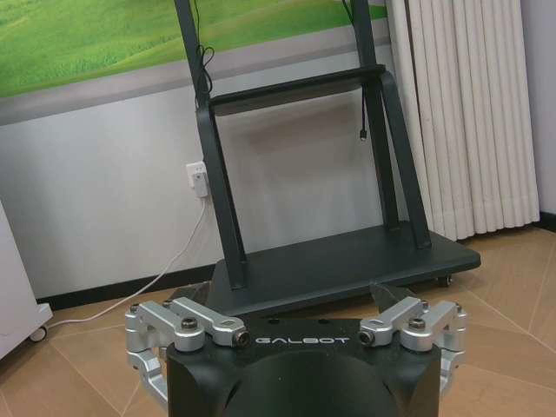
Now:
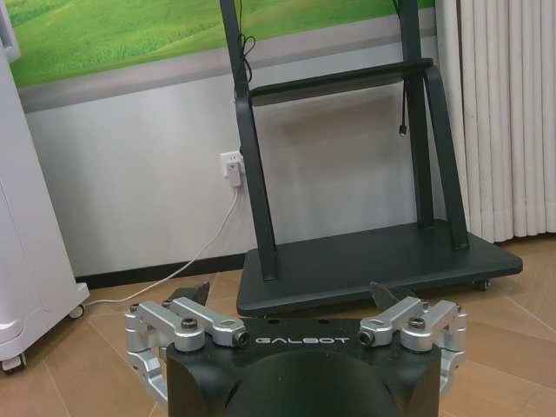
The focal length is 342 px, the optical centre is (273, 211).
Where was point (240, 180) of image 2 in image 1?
[206, 190]
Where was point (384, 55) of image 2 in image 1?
[341, 63]
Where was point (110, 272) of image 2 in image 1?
[76, 291]
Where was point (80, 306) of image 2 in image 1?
[42, 327]
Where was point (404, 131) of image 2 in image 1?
[364, 135]
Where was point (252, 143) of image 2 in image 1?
[215, 152]
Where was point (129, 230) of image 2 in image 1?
[94, 246]
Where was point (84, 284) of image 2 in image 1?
[47, 304]
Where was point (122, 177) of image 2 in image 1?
[85, 192]
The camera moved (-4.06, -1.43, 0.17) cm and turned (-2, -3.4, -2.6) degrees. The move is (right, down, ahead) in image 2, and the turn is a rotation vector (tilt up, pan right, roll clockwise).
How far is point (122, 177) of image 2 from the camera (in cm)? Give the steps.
In image 1: (85, 192)
Lens distortion: small
Without the rotation = (85, 192) rotated by (2, 3.4, 2.6) degrees = (111, 173)
Disparity in x = 111 − 122 = -11 px
Pixels from centre = 111 − 273 = -162 px
Depth = (focal length × move right − pixels from centre × move ahead) ÷ disparity = (342 × (-4.06) − (-162) × 0.17) ÷ (-11) = (-1388.52 − (-27.54)) ÷ (-11) = -1360.98 ÷ (-11) = 123.7 cm
